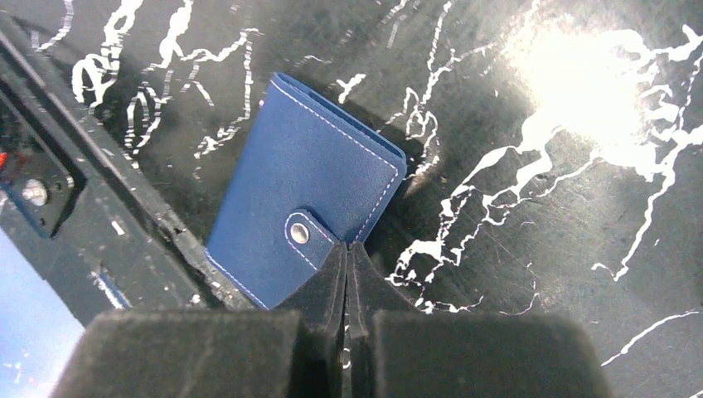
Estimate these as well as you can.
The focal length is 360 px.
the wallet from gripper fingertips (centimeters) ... 3.2
